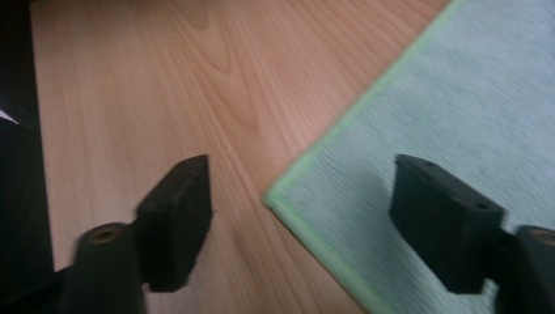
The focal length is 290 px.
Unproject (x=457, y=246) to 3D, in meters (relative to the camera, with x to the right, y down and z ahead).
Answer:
(0.042, 0.021, 0.066)

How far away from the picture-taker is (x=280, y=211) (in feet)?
0.39

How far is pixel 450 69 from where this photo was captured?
0.14 meters

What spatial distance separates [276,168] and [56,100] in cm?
12.9

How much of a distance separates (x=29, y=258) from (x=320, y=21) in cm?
18.5

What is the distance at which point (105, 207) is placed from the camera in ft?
0.41

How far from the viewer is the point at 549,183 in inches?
4.60

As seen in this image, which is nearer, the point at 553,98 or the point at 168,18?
the point at 553,98

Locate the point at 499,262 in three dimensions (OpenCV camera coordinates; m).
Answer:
(0.049, 0.023, 0.062)

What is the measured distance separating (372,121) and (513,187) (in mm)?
63

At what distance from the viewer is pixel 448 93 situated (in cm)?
13.9

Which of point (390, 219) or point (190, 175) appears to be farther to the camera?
point (390, 219)

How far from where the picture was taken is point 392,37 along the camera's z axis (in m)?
0.16

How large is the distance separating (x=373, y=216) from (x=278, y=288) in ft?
0.16

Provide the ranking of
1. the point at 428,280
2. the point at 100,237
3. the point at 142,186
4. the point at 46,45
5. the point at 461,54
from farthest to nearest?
the point at 46,45
the point at 461,54
the point at 142,186
the point at 428,280
the point at 100,237

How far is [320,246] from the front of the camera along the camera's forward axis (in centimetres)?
11.3

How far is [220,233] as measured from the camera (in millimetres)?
118

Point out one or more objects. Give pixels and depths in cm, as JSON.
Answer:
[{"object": "cloth", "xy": [458, 98], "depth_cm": 13.8}]
